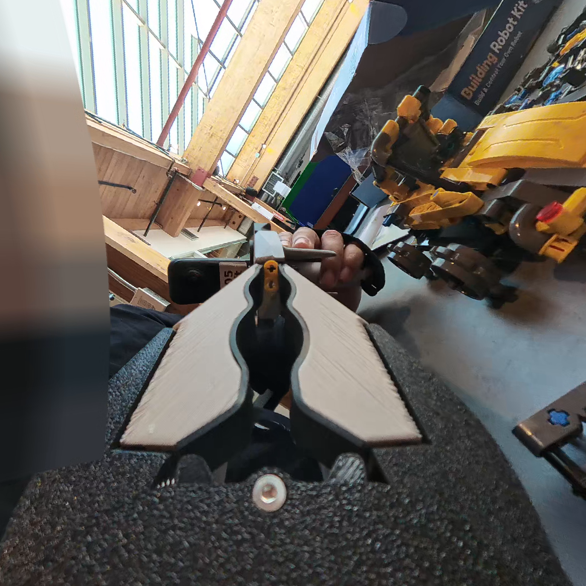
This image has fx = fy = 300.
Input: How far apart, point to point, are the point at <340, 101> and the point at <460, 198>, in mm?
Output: around 383 mm
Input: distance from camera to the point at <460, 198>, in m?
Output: around 0.16 m
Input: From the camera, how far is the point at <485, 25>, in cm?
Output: around 39 cm
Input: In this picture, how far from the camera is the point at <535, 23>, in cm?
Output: around 39 cm
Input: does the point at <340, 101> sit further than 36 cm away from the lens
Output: yes
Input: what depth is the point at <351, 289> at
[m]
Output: around 0.28 m
